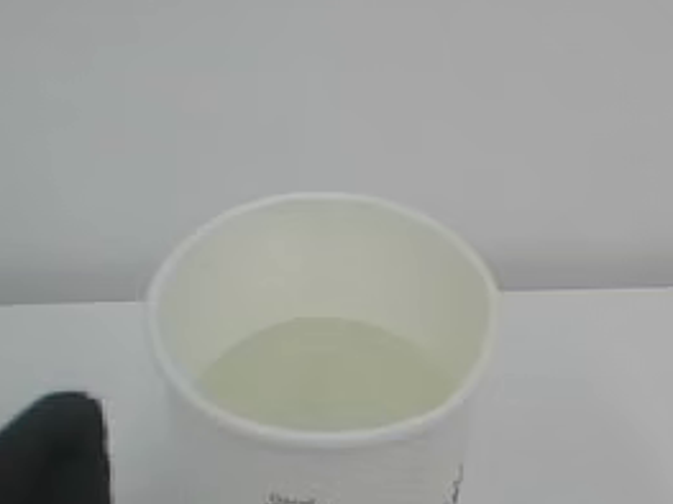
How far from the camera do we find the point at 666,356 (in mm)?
452

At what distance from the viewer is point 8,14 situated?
1.376 feet

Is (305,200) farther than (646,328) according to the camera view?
No

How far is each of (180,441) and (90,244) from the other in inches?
8.53

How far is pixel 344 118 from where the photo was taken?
0.45m

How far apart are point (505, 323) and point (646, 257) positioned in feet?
0.25

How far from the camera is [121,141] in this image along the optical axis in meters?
0.46

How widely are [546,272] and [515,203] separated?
1.54 inches

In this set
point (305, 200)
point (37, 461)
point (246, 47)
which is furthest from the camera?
point (246, 47)

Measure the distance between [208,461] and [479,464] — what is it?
15.7 cm

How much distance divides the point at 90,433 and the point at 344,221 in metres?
0.21

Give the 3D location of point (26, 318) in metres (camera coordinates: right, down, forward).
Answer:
(-0.111, 0.023, 0.468)

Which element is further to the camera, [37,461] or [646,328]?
[646,328]

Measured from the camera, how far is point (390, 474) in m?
0.26

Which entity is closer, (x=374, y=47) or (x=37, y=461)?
(x=37, y=461)

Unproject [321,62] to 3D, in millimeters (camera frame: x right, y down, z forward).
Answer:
(-5, -66, 436)

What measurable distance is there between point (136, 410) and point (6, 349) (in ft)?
0.20

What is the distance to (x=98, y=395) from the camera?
434 mm

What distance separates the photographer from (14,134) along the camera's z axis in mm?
450

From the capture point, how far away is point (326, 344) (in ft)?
1.07

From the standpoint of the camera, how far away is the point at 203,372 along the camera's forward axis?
0.998 ft

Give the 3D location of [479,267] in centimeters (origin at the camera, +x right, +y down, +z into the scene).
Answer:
(3.4, 0.4, 29.6)

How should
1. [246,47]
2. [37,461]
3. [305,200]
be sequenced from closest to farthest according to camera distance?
[37,461], [305,200], [246,47]
